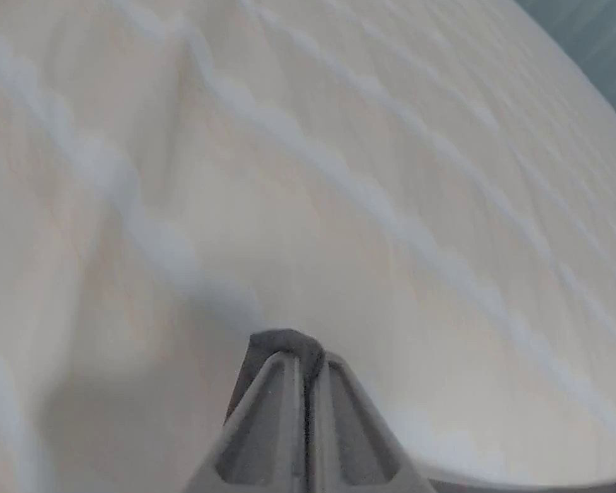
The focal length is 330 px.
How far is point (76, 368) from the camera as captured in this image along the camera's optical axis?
0.265 ft

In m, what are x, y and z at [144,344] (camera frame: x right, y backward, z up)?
(-0.048, -0.092, -0.031)

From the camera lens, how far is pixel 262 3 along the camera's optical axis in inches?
6.70

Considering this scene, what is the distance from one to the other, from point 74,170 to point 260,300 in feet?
0.260

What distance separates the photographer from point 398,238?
0.485 ft

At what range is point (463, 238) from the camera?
0.552ft

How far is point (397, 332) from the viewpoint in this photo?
0.428 ft

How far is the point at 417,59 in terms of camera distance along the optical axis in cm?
22.4

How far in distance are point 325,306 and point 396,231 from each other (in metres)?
0.053

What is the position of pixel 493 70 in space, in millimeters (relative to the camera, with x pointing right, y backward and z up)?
(208, -297, 187)

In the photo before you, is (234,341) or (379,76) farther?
(379,76)

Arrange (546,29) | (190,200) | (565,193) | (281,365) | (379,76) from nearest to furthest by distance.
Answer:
(281,365) < (190,200) < (379,76) < (565,193) < (546,29)

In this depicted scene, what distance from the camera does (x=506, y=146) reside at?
0.768 ft

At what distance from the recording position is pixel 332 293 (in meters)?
0.124

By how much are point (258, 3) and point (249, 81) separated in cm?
7.6

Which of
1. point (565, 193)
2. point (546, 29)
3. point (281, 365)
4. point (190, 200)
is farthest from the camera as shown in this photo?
point (546, 29)

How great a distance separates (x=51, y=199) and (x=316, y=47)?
16.4 cm

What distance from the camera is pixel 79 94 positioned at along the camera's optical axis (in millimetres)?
104

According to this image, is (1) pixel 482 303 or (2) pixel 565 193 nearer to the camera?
(1) pixel 482 303

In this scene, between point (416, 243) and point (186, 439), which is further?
point (416, 243)

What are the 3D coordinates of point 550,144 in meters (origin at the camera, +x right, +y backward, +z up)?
(0.263, -0.291, 0.099)

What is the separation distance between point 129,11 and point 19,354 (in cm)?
16.0

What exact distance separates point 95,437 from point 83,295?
42 millimetres
